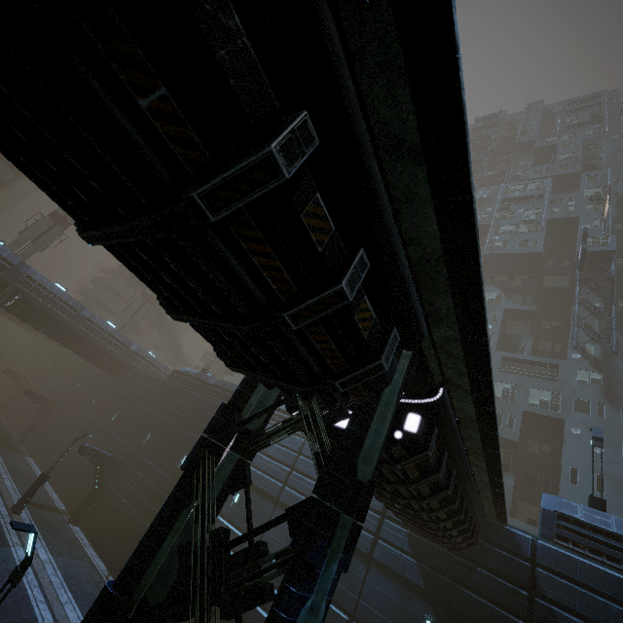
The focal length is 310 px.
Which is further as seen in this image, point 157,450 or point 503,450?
point 503,450

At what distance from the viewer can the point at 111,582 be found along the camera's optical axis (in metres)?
4.74

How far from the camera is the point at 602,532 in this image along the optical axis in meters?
12.3

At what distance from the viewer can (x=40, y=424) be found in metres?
35.3

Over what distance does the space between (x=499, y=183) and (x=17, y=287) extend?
63.8 meters

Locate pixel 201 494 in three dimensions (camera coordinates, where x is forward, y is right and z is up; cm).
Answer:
(503, -178, -295)

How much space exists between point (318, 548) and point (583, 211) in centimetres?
4743

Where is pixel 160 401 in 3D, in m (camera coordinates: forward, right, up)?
(29.09, -14.14, -8.41)

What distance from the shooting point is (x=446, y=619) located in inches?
487

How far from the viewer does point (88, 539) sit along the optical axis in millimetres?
22312

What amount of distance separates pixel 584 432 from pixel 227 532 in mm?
32183

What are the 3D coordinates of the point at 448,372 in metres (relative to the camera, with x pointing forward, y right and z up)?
(6.11, 2.68, -1.19)

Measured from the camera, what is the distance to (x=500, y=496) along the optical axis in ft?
35.9

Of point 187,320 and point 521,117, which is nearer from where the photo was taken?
point 187,320

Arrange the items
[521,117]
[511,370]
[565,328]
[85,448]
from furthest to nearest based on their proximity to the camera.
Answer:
1. [521,117]
2. [565,328]
3. [511,370]
4. [85,448]

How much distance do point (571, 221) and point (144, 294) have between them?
56.5 meters

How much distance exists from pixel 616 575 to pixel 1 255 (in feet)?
137

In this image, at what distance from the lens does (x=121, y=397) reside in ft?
105

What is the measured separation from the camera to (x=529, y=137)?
174ft

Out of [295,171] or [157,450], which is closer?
[295,171]

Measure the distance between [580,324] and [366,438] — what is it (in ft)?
122

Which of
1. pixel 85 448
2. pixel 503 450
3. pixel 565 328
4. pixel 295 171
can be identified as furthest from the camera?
pixel 565 328

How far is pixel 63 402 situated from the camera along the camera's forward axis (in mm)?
36281
